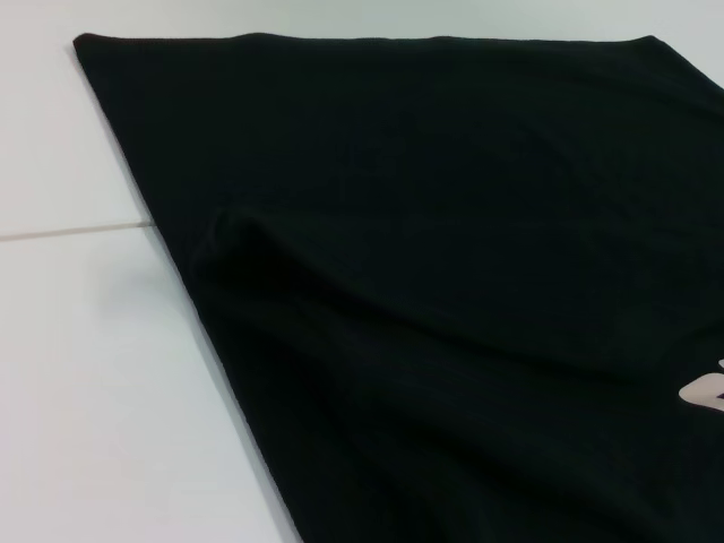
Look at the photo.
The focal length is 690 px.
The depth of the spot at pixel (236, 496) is 22.2 centimeters.
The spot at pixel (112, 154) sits 34.6 centimeters from the camera.
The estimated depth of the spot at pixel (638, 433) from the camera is 27.0 centimeters.
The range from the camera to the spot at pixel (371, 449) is 23.5 centimeters.
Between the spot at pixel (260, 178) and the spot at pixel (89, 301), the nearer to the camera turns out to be the spot at pixel (89, 301).
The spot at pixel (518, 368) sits 27.9 centimeters from the camera.
